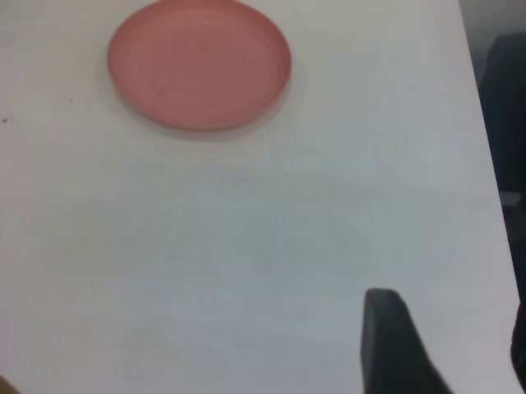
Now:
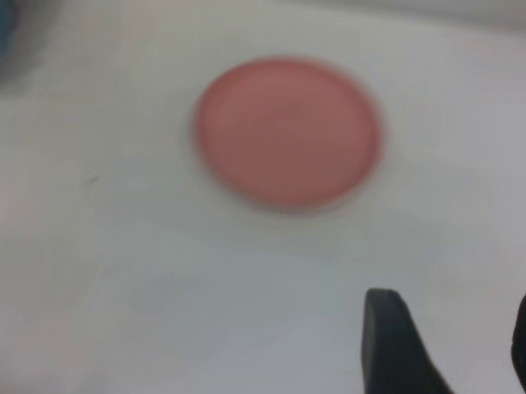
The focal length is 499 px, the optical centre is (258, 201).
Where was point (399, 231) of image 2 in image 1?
[308, 148]
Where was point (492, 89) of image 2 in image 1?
[383, 28]
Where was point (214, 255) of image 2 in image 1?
[136, 179]
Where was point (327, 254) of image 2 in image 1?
[245, 171]
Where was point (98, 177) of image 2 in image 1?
[12, 116]
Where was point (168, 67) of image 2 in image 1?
[78, 14]
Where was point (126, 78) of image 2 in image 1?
[35, 25]
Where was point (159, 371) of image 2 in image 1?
[89, 283]
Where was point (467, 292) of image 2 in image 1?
[370, 193]
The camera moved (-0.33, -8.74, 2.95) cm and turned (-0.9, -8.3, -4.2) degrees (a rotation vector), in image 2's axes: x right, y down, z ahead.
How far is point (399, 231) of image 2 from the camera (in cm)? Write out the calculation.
Match in image 1: (308, 148)
Lens distortion: small
Without the rotation = (308, 148) rotated by (0.9, 8.3, 4.2) degrees = (387, 145)
Parallax in y = 145 - 231 = -86 px
Pixels from centre = 145 - 201 = -56 px
Depth = (focal length × move down - pixels from centre × move ahead) / parallax = (499 × (-8.74) - (-56) × 2.95) / (-86) = (-4361.26 - (-165.2)) / (-86) = -4196.06 / (-86) = 48.8 cm
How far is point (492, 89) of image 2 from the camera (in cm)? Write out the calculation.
Match in image 1: (383, 28)
Lens distortion: small
Without the rotation = (383, 28) rotated by (0.9, 8.3, 4.2) degrees = (478, 23)
Parallax in y = 23 - 89 = -66 px
Pixels from centre = 23 - 201 = -178 px
Depth = (focal length × move down - pixels from centre × move ahead) / parallax = (499 × (-8.74) - (-178) × 2.95) / (-66) = (-4361.26 - (-525.1)) / (-66) = -3836.16 / (-66) = 58.1 cm
